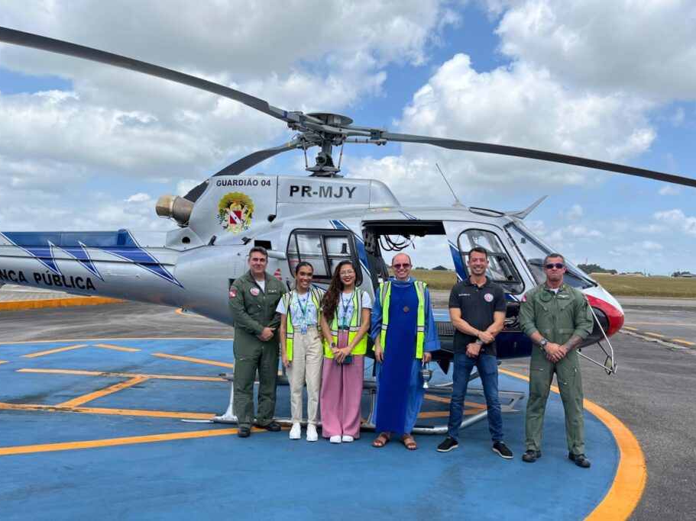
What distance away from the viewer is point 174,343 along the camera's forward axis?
37.8ft

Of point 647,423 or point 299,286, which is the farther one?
point 647,423

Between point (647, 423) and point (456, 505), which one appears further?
point (647, 423)

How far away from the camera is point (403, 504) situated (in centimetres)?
387

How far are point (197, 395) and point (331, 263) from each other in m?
2.81

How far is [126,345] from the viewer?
36.0 feet

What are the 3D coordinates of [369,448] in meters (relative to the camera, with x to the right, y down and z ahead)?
(0.21, 1.86, 5.07)

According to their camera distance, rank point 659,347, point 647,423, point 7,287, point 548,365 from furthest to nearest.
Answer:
point 7,287, point 659,347, point 647,423, point 548,365

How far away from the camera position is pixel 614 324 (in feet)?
18.0

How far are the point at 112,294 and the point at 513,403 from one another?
552 centimetres

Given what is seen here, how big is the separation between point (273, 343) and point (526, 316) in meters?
2.61

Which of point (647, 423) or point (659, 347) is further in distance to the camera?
point (659, 347)

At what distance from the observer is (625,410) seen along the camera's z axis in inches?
272

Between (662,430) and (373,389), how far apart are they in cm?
346

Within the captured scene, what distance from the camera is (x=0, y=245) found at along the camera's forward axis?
7377 mm

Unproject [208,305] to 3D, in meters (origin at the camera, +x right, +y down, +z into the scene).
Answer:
(-1.79, 0.57, 6.54)

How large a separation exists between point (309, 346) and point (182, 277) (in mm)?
2277

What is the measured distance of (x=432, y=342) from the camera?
506 cm

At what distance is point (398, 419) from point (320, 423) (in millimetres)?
925

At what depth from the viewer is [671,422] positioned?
638cm

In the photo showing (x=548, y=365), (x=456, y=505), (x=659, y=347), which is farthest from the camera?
(x=659, y=347)

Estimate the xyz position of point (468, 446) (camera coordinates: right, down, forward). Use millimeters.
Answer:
(1230, 1900, 5251)

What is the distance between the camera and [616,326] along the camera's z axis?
5.52 m
